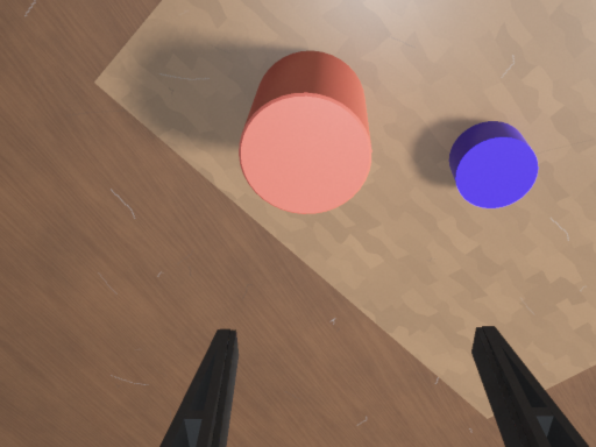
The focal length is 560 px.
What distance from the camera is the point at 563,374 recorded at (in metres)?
0.39

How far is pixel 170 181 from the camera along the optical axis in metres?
0.33

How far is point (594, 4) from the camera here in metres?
0.26

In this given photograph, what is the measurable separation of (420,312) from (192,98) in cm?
20.0

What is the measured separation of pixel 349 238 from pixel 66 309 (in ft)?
0.67

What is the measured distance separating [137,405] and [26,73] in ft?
0.87

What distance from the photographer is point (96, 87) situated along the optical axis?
0.977 ft

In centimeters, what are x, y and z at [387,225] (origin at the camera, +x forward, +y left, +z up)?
(33.3, -5.3, -0.1)

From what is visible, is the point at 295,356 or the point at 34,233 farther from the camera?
the point at 295,356

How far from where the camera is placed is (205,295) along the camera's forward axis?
0.37 metres

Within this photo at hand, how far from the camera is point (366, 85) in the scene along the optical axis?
288 mm

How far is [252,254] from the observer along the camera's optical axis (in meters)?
0.35

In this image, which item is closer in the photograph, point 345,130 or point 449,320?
point 345,130

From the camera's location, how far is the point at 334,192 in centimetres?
25.0

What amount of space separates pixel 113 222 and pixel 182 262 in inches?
1.93

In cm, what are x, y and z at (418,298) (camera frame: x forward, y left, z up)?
(36.2, -7.9, -4.9)

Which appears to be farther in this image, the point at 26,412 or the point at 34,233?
the point at 26,412
